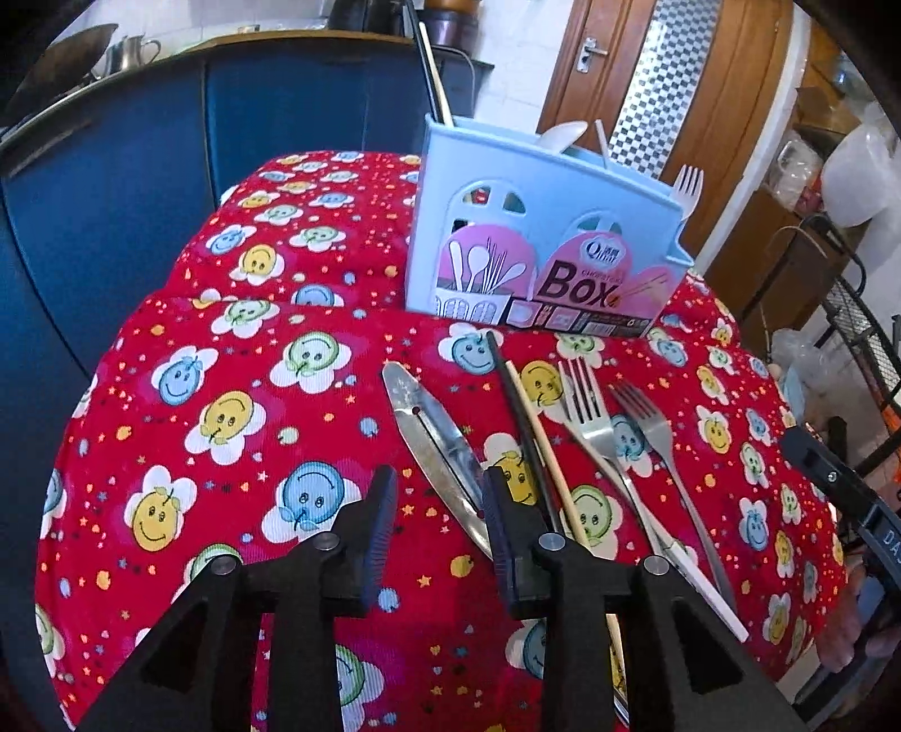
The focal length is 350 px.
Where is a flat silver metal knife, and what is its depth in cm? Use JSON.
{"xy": [437, 445], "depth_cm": 14.8}
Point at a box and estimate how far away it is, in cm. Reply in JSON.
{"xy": [547, 248], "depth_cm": 16.5}
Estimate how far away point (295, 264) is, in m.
0.217
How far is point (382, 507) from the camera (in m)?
0.092
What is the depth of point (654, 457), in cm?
16.4
